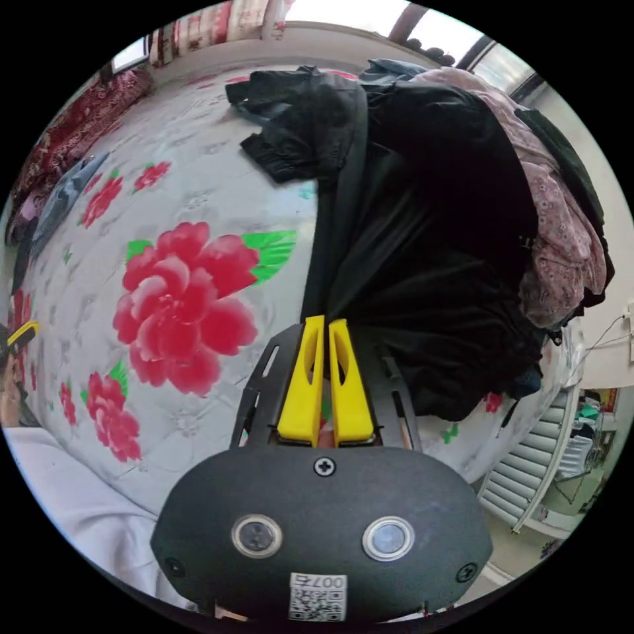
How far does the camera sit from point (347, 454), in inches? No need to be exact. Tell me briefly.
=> Seen from the camera, point (347, 454) lies at a depth of 2 inches.
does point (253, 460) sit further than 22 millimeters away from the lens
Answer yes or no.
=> yes
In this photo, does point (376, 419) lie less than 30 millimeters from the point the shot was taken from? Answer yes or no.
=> no
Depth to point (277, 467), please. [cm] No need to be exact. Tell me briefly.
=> Point (277, 467) is at a depth of 4 centimeters.
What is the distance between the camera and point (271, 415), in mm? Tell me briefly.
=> From the lens, point (271, 415) is about 64 millimeters away.
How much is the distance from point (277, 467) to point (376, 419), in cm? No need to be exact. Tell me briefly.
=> The 3D distance between point (277, 467) and point (376, 419) comes to 4 centimeters.
